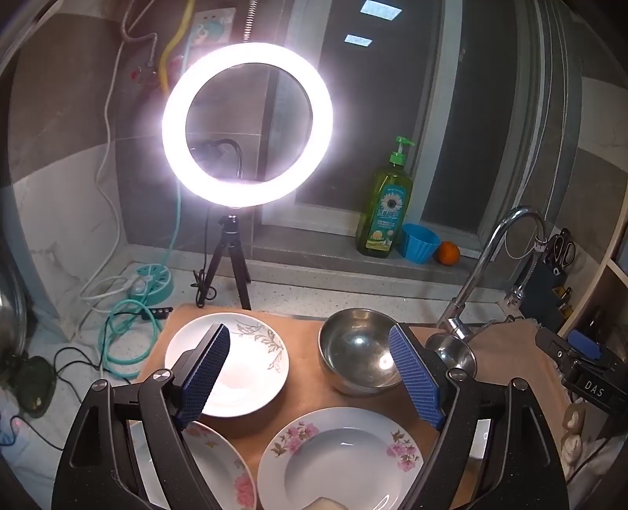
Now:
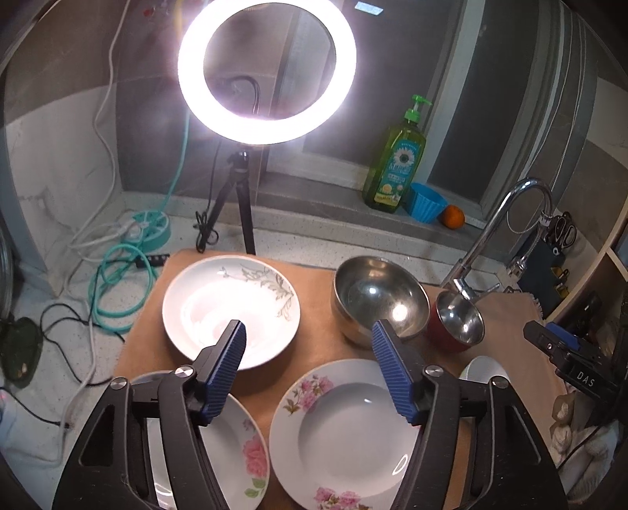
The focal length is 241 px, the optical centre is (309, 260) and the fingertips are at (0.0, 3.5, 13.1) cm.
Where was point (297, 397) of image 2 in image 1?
[284, 441]
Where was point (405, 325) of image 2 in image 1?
[392, 372]
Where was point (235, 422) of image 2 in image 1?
[227, 461]
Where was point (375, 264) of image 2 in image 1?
[359, 316]
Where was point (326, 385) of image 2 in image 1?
[311, 431]
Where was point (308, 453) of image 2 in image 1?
[294, 491]
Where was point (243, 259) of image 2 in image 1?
[237, 315]
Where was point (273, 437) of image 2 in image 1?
[261, 476]
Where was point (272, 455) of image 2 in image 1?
[260, 491]
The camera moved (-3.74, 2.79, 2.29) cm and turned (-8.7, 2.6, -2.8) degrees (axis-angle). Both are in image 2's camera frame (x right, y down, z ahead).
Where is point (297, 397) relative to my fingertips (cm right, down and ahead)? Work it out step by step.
Same point in image 1: (284, 441)
Lens distortion: too large to triangulate
Depth ≈ 22.8 cm
Right of the camera ≈ -1.3 cm
Down from the camera ≈ 14.6 cm
From the fingertips = (right, down, depth) - fingertips = (-1.3, 14.6, 22.8) - (0.0, 3.5, 13.1) = (-1.3, 11.1, 9.7) cm
Between the fingers? no
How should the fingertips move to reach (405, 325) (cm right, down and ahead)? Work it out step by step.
Same point in image 1: (392, 372)
Lens distortion: noticeable, but triangulation still works here
Corrected for the turn = (392, 372) rotated by (8.7, -2.6, 2.8) degrees = (371, 332)
Shift in x = 371 - 405 = -34 px
Pixels from centre = 371 - 309 = 62 px
Depth = (focal length · move right - pixels from centre · move ahead) / shift = (241 · (-3.74) - 62 · 2.29) / (-34) = (-901.34 - 141.98) / (-34) = -1043.32 / (-34) = 30.7 cm
Right of the camera ≈ 13.2 cm
Down from the camera ≈ 8.9 cm
From the fingertips = (right, down, depth) - fingertips = (13.2, 8.9, 30.7) - (0.0, 3.5, 13.1) = (13.2, 5.4, 17.6) cm
Between the fingers? no
